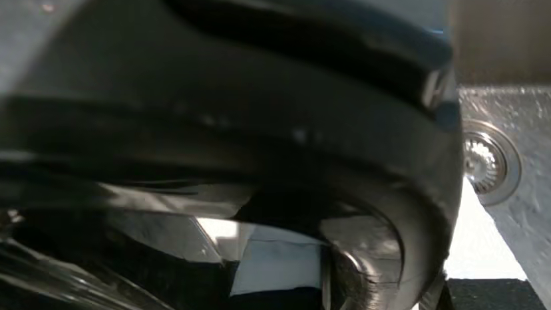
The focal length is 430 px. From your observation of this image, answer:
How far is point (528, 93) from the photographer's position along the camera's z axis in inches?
21.62

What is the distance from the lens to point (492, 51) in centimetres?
49.7

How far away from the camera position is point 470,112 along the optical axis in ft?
1.781

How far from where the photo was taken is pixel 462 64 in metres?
0.518

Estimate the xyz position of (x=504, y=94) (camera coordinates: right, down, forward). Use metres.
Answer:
(0.309, -0.083, 0.551)

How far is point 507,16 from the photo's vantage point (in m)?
0.446

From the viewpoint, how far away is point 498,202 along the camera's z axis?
48.5cm

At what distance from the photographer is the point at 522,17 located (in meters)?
0.447

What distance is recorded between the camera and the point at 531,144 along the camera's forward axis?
0.517 m

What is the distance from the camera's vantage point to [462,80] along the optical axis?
54.3cm
